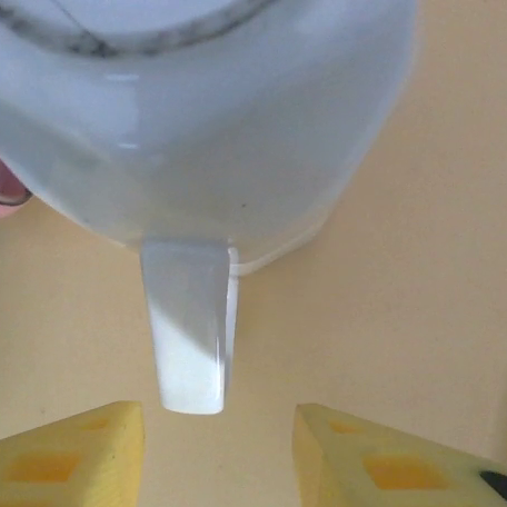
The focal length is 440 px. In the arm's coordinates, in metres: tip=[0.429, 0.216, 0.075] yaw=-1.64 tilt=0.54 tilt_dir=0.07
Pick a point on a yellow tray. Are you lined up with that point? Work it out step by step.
Yellow tray: at (437, 278)
Spot straight below the gripper: (230, 377)
Offset right in the picture ≈ 0.068 m
Offset up in the picture ≈ 0.034 m
Picture right, in the arm's axes = (cos(yaw), sin(yaw)) = (cos(-1.64), sin(-1.64)) = (-0.069, -0.998)
Picture up, in the arm's axes = (-sin(yaw), cos(yaw)) = (0.998, -0.069)
Move = offset right × picture right + offset up × picture up = 0.068 × (-0.069, -0.998) + 0.034 × (0.998, -0.069) = (0.029, -0.070) m
Goal = tip + move = (0.429, 0.216) + (0.029, -0.070) = (0.458, 0.146) m
Length of the move = √(0.029² + (-0.070)²) = 0.076 m
Lined up (within 0.02 m)? 0.076 ≥ 0.02, so no
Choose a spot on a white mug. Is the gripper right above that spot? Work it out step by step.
White mug: at (192, 122)
Spot straight below the gripper: (230, 377)
Offset right in the picture ≈ -0.001 m
Offset up in the picture ≈ 0.052 m
Picture right, in the arm's axes = (cos(yaw), sin(yaw)) = (cos(-1.64), sin(-1.64)) = (-0.069, -0.998)
Picture up, in the arm's axes = (-sin(yaw), cos(yaw)) = (0.998, -0.069)
Move = offset right × picture right + offset up × picture up = -0.001 × (-0.069, -0.998) + 0.052 × (0.998, -0.069) = (0.052, -0.003) m
Goal = tip + move = (0.429, 0.216) + (0.052, -0.003) = (0.481, 0.213) m
Length of the move = √(0.052² + (-0.003)²) = 0.052 m
Lined up (within 0.02 m)? 0.052 ≥ 0.02, so no
